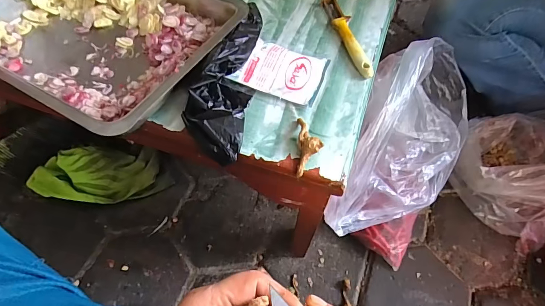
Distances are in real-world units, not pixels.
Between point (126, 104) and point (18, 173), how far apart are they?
0.53m

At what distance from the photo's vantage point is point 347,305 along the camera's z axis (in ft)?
2.06

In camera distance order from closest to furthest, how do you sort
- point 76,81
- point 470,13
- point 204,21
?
point 76,81
point 204,21
point 470,13

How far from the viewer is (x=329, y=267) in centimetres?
67.2

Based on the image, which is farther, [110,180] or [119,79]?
[110,180]

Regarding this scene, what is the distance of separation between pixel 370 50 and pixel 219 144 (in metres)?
0.27

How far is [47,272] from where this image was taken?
0.31m

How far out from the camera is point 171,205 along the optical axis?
28.96 inches

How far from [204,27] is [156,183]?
38.2 cm

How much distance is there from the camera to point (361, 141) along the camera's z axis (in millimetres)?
507

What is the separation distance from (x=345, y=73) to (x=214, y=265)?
439mm

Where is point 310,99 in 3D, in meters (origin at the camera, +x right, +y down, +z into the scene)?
(0.049, -0.069, 0.438)

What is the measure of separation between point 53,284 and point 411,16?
1144 millimetres

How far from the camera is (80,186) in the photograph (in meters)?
0.69

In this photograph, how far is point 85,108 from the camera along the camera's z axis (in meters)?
0.40

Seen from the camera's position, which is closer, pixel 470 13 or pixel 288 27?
pixel 288 27

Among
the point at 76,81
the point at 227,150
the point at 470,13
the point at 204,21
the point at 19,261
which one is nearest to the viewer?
the point at 19,261

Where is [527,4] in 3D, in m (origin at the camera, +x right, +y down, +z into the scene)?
(0.478, -0.279, 0.637)

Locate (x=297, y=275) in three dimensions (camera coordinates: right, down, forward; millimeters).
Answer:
(47, 238, 658)

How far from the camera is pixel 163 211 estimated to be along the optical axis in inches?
28.64

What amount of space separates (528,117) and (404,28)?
1.472 ft

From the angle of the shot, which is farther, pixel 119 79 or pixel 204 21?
pixel 204 21

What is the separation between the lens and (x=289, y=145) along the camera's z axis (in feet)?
1.33
